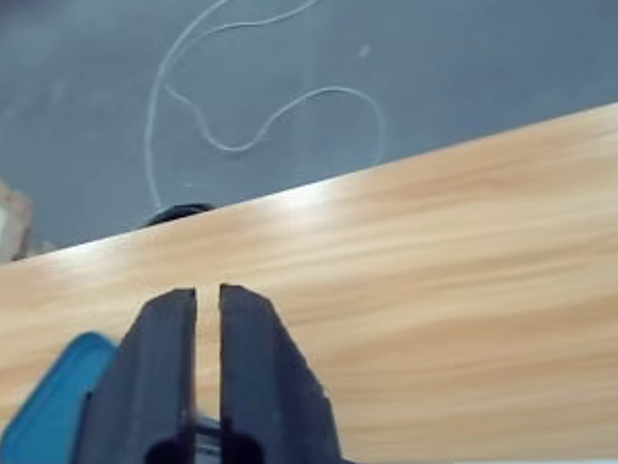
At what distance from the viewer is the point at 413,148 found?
1.547 meters

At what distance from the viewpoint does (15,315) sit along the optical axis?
0.651 metres

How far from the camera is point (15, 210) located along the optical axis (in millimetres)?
1403

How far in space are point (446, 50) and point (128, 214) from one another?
971 millimetres

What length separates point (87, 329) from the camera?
596 millimetres

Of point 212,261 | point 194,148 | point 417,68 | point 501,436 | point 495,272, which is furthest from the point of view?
point 194,148

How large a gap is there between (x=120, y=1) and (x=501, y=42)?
1.585 metres

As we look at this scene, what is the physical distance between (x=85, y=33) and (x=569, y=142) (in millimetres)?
2411

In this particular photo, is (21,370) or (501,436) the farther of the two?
(21,370)

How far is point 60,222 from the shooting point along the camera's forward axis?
6.388 feet

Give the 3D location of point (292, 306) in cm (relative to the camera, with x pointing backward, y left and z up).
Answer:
(-52.0, 1.3, -6.3)

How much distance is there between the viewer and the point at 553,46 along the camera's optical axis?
61.46 inches

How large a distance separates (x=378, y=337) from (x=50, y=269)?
0.402 metres

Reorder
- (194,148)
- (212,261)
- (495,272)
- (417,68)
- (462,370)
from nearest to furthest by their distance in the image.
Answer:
(462,370) < (495,272) < (212,261) < (417,68) < (194,148)

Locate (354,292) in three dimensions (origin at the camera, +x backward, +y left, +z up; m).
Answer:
(-0.505, -0.036, -0.049)

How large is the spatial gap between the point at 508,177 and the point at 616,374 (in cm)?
17.3

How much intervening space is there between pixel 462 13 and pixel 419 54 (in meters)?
0.147

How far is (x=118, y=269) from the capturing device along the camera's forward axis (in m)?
0.627

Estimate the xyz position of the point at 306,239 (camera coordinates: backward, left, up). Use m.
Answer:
(-0.553, 0.002, -0.007)

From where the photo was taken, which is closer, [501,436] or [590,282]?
[501,436]

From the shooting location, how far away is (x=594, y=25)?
1.548 meters

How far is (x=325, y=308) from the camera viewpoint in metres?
0.507

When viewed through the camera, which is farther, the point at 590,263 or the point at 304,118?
the point at 304,118
